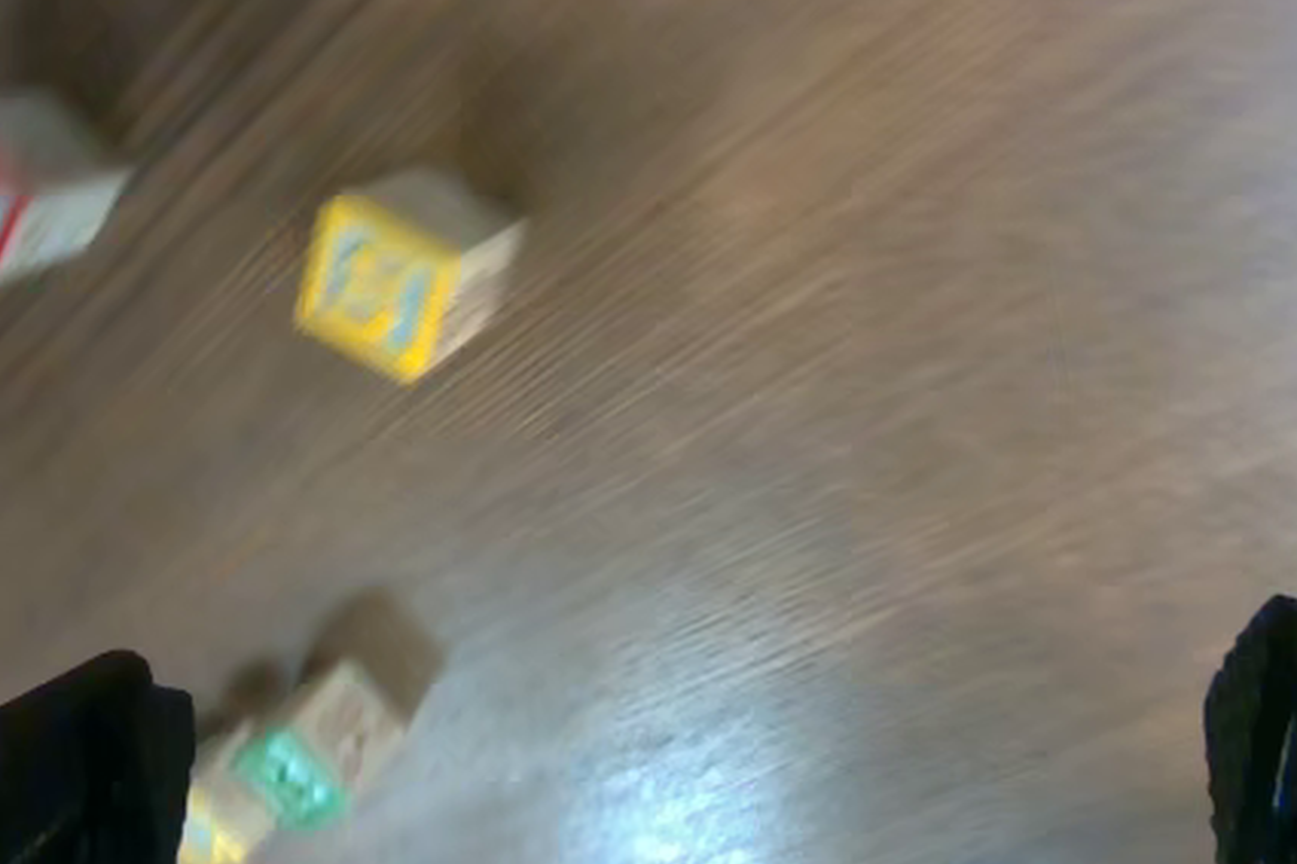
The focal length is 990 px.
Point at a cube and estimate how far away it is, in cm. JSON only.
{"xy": [416, 245], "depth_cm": 19.9}
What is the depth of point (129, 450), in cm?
29.2
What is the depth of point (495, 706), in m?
0.285
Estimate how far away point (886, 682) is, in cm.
24.0
